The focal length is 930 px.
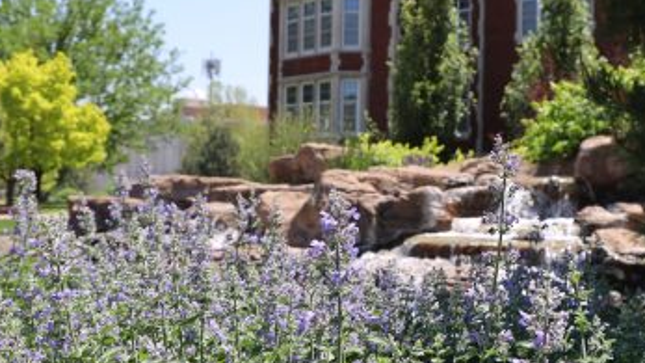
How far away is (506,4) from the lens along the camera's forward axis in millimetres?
32285

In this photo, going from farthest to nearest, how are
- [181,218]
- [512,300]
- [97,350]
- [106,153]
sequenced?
[106,153] > [181,218] > [512,300] > [97,350]

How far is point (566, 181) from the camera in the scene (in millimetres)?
10961

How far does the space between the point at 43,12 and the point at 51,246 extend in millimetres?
38834

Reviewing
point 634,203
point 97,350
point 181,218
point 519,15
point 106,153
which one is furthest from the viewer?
point 106,153

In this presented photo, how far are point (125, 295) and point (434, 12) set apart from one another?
81.2ft

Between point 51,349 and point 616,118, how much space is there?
4.03 m

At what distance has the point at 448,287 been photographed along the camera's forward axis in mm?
5099

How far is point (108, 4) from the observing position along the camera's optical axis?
137 feet

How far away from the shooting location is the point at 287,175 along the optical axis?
1684cm

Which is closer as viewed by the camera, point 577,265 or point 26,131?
point 577,265

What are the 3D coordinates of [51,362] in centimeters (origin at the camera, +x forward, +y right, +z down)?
(393, -114, 76)

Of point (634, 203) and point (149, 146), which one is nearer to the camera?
point (634, 203)

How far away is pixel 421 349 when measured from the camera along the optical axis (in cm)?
378

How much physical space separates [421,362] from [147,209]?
1.88 metres

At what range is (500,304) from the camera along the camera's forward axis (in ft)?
10.1

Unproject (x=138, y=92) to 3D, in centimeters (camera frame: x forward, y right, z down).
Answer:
(4187, -811, -391)

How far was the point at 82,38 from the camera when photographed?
41.4 metres

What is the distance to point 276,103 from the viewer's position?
3886 cm

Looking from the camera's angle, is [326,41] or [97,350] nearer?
[97,350]

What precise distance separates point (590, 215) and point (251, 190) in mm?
5077

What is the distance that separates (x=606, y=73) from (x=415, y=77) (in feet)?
72.8

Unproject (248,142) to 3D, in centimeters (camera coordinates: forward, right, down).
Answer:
(2456, -193, -101)
